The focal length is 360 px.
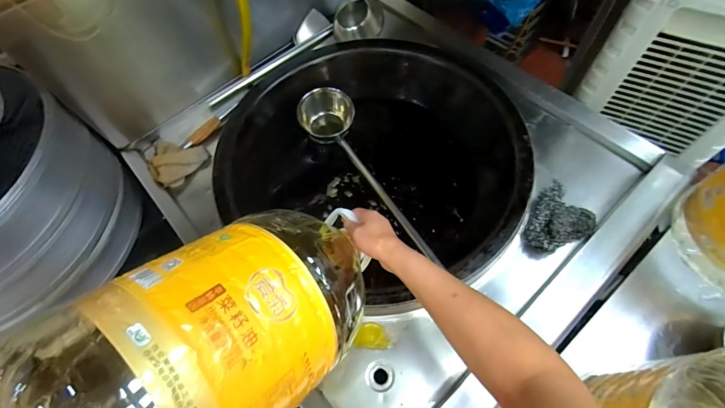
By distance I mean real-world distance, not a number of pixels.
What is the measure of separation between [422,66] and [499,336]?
659 mm

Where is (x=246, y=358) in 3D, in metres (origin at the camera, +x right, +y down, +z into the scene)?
(-0.122, 0.163, 0.380)

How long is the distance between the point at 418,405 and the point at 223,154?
0.697 m

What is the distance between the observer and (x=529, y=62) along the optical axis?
2218 mm

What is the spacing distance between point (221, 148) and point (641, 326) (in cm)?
98.3

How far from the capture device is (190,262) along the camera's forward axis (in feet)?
1.390

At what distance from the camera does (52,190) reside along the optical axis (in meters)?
0.666

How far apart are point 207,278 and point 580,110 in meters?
0.907

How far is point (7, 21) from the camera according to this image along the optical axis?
0.629 meters

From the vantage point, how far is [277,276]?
1.438 ft

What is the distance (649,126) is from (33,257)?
54.09 inches

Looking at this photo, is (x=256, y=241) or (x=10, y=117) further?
(x=10, y=117)

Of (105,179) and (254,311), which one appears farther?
(105,179)

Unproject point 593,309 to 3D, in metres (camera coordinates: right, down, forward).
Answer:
(0.447, 0.204, 0.700)

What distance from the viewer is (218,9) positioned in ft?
2.927

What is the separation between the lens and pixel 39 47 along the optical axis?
70.4 centimetres

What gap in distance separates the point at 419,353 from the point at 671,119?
818 millimetres

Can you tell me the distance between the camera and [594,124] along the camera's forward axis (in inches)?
34.44

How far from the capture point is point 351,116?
1.000 m

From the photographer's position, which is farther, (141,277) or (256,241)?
(256,241)

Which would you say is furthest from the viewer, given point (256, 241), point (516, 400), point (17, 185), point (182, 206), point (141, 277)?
point (182, 206)

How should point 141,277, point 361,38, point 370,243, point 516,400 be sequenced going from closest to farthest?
point 516,400, point 141,277, point 370,243, point 361,38

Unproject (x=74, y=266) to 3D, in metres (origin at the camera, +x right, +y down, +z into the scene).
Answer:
(-0.594, 0.128, 0.747)
